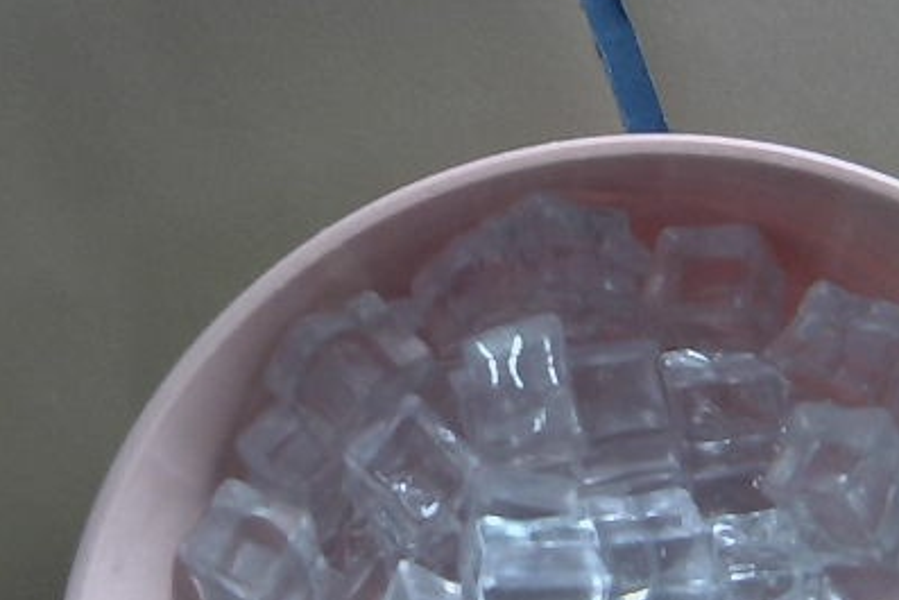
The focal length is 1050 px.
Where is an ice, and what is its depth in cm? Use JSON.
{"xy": [716, 279], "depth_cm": 21.9}
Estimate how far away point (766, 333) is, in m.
0.22
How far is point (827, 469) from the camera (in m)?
0.21
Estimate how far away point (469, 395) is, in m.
0.21
